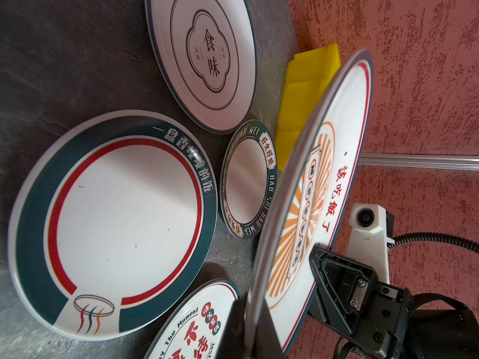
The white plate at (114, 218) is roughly 7 inches across.
